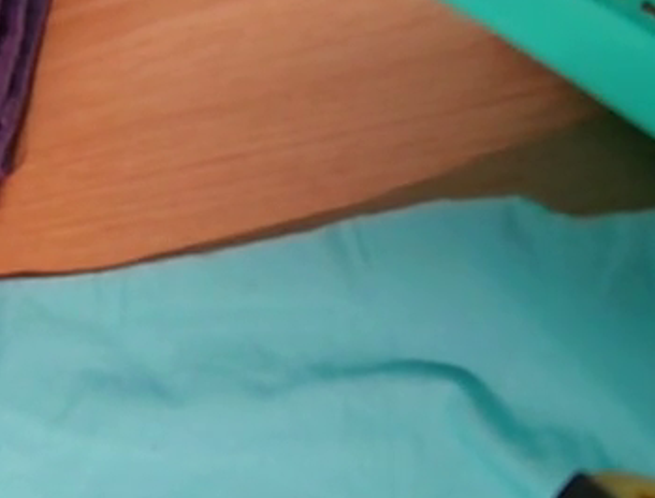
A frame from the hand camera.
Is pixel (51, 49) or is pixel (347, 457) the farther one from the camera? pixel (51, 49)
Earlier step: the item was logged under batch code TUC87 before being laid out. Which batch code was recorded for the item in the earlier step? TUC87
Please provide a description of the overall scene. A wrinkled turquoise cloth lies across a brown, wood-grained surface. Part of a green object is visible at the upper right and casts a shadow, while some purple, fabric-like material appears at the upper left. A black and yellow object is partly visible at the lower right corner.
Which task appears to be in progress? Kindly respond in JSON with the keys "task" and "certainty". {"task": "handling or arranging cloth on a surface", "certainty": "low"}
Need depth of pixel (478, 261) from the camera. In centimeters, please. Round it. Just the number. 21
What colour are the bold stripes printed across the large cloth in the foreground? None; the cloth is plain turquoise.
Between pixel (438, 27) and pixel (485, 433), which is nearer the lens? pixel (485, 433)
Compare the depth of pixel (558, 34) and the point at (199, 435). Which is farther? point at (199, 435)
